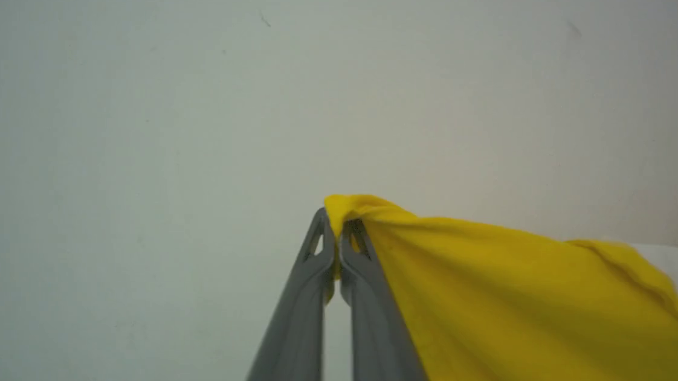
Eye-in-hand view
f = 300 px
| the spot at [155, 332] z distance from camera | 28.4 cm |
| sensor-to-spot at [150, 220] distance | 25.1 cm |
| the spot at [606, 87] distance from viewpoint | 18.0 cm |
